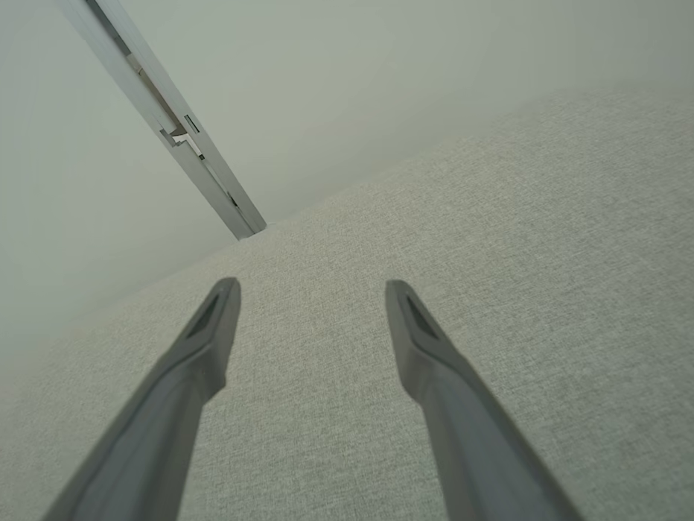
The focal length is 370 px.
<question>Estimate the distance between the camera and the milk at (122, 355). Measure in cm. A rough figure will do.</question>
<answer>I don't see any milk in this image.</answer>
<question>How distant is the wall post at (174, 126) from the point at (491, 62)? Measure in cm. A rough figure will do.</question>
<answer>approximately 58 centimeters</answer>
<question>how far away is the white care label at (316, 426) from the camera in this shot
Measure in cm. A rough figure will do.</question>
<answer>I can't find the white care label in this picture.</answer>
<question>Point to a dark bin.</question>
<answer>I'd need a view that shows the dark bin, and this one doesn't.</answer>
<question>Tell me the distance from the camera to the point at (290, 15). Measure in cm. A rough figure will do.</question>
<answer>approximately 58 centimeters</answer>
